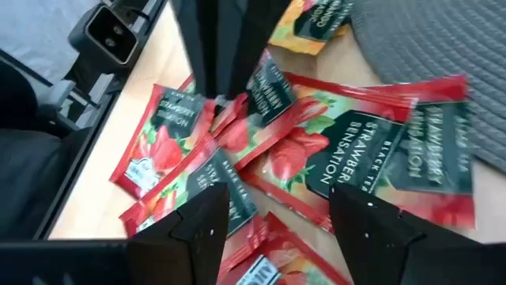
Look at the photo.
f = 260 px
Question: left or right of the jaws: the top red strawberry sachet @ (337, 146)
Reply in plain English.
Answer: To bring the tool in line with the top red strawberry sachet @ (337, 146), nudge it right.

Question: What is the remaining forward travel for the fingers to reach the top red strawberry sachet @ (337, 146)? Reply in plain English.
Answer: The approach-axis offset between the TCP and the top red strawberry sachet @ (337, 146) is 0.4 in.

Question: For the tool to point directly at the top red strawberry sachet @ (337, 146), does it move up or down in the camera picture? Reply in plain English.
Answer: For pointing at the top red strawberry sachet @ (337, 146), the required shift in the wrist image is up.

